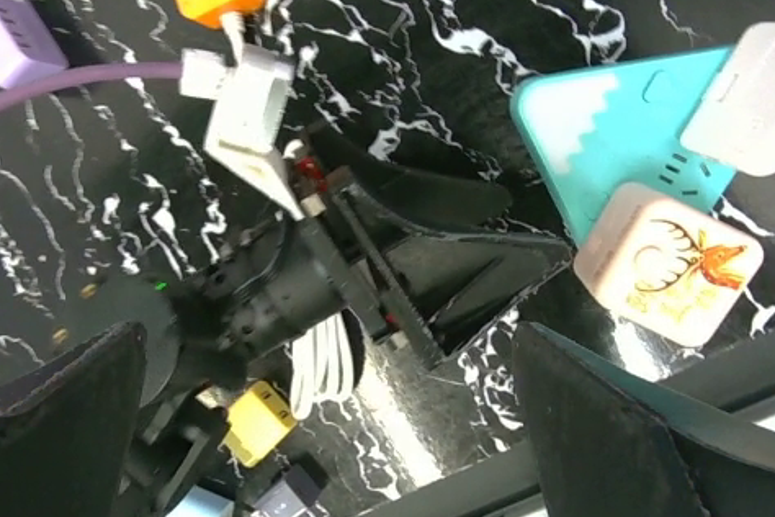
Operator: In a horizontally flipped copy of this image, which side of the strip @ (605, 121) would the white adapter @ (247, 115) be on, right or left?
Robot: right
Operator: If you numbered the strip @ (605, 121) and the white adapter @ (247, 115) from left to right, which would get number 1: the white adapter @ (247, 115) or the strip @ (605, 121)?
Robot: the white adapter
